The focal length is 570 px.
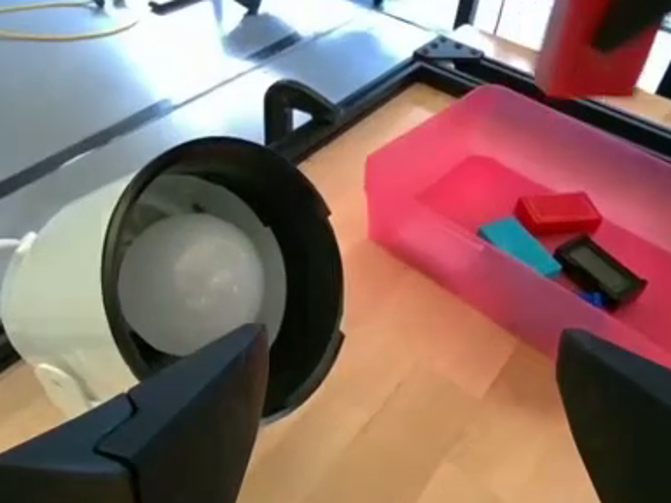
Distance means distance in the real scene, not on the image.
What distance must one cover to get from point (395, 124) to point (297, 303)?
0.34 meters

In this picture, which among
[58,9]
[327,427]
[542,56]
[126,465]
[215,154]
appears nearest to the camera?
[126,465]

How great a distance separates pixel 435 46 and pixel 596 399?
2.054 feet

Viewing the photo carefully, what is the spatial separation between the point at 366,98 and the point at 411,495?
1.257 feet

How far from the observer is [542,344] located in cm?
37.4

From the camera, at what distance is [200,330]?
0.22 meters

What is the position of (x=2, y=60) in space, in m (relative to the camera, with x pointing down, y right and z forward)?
(-0.753, -1.308, 2.259)

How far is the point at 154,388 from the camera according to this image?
77mm

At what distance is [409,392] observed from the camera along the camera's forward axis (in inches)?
13.96

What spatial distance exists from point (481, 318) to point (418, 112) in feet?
0.87

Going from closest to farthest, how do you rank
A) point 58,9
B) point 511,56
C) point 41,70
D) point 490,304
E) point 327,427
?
1. point 327,427
2. point 490,304
3. point 511,56
4. point 41,70
5. point 58,9

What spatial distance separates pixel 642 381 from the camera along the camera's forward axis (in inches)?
3.08

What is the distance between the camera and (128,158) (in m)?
1.87

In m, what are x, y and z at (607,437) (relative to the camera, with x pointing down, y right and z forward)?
(0.029, 0.042, 0.086)

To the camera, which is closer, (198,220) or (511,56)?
(198,220)

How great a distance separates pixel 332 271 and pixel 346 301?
15.3 centimetres

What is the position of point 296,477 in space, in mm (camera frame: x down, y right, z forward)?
(125, -22, 313)

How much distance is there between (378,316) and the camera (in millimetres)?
396

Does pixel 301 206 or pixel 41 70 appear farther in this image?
pixel 41 70

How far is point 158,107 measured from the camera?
2.09 meters

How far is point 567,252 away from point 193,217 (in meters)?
0.31

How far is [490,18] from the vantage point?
2.40m

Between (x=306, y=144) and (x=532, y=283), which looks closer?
(x=532, y=283)
